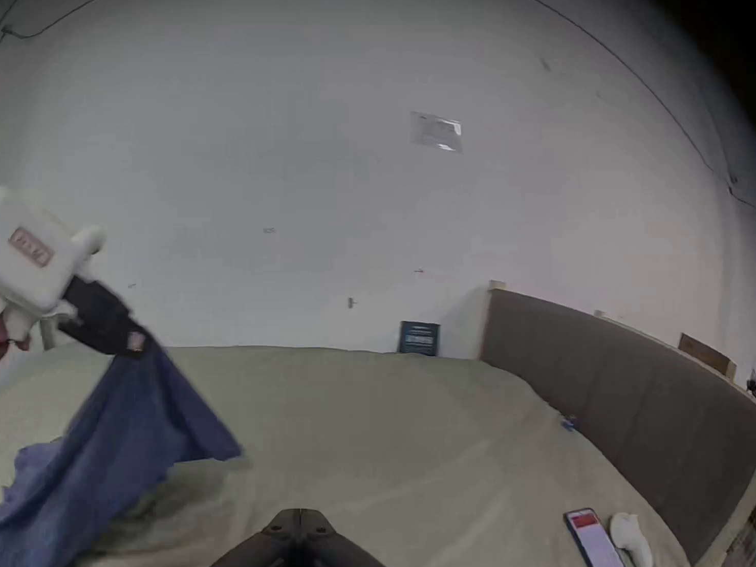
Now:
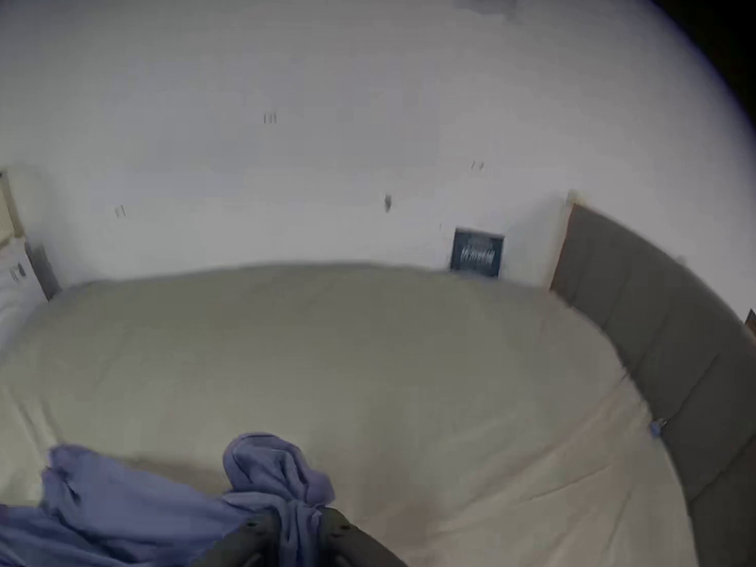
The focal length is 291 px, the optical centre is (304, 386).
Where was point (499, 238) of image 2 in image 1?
[436, 325]
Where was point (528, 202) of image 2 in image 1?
[458, 294]
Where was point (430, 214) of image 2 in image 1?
[382, 310]
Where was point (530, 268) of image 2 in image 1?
[462, 347]
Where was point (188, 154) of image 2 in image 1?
[199, 248]
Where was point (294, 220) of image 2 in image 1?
[277, 313]
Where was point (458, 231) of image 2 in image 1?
[403, 322]
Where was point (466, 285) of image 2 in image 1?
[411, 360]
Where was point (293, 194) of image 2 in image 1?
[278, 292]
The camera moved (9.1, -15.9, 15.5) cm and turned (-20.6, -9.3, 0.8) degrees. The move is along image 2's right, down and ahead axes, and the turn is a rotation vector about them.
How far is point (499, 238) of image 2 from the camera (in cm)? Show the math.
Match in image 1: (436, 325)
Lens distortion: too large to triangulate
Depth ≈ 72.0 cm
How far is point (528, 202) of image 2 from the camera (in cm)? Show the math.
Match in image 1: (458, 294)
Lens distortion: too large to triangulate
Depth ≈ 60.5 cm
